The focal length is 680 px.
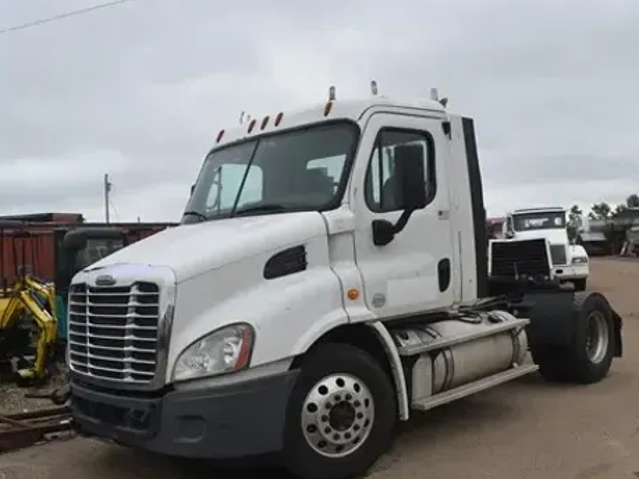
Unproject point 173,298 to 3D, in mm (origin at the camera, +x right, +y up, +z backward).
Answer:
(-861, -352, -4074)

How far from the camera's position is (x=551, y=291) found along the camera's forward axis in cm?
737

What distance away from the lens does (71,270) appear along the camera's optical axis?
345 inches

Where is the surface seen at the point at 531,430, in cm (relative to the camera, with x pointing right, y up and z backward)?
(173, -157, -540)

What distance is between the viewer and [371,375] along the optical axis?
4.59m

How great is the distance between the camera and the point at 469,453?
4937 millimetres

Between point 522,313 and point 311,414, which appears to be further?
point 522,313

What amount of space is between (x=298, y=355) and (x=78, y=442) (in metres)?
2.59

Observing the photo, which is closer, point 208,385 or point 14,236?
point 208,385

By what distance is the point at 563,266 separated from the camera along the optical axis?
598 inches

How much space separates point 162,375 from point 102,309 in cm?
71

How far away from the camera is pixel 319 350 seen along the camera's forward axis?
444cm

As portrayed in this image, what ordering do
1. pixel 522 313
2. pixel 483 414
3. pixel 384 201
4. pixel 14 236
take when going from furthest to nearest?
pixel 14 236
pixel 522 313
pixel 483 414
pixel 384 201

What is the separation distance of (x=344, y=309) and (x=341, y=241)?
489 millimetres

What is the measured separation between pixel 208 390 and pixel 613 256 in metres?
38.8

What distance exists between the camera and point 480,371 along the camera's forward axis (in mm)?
5698

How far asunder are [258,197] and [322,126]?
0.72 m

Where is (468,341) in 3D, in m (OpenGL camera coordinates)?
(1.24, -0.85, -5.55)

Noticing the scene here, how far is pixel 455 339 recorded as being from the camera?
5375 millimetres

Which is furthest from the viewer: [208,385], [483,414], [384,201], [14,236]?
[14,236]

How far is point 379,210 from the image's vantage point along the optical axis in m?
4.99

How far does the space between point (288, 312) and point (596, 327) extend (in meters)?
4.55

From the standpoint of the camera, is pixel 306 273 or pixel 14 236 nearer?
pixel 306 273
